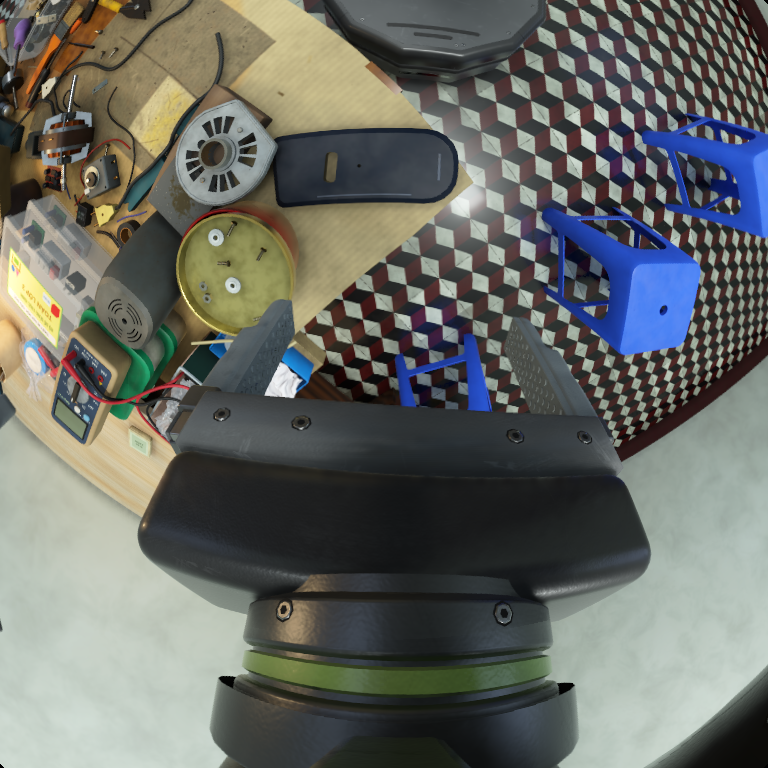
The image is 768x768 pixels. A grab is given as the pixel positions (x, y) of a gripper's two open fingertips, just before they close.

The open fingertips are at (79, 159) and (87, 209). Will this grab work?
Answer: No

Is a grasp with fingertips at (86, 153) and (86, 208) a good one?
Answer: No

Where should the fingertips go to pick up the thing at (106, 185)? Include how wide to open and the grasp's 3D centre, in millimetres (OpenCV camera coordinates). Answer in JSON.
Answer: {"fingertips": [[98, 150], [107, 203]], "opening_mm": 83, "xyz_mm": [-383, -283, 258]}

